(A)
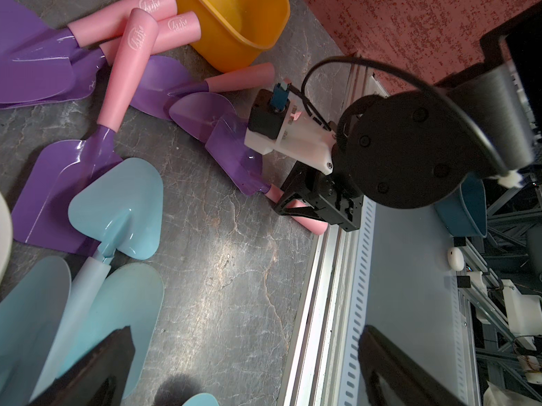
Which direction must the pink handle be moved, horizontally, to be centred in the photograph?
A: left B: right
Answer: B
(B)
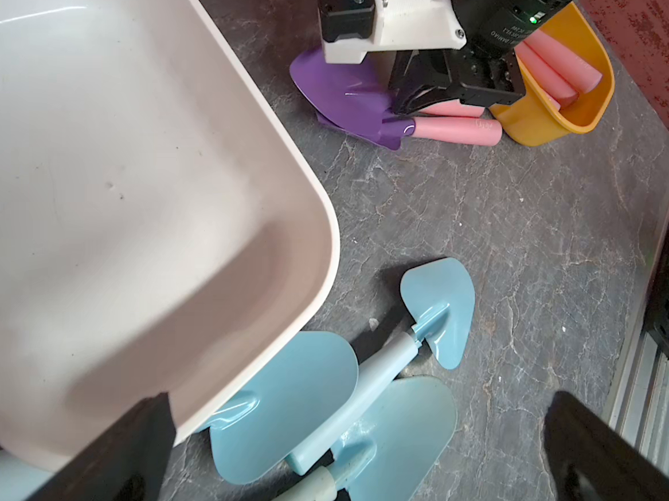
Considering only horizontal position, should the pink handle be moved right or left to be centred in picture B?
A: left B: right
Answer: A
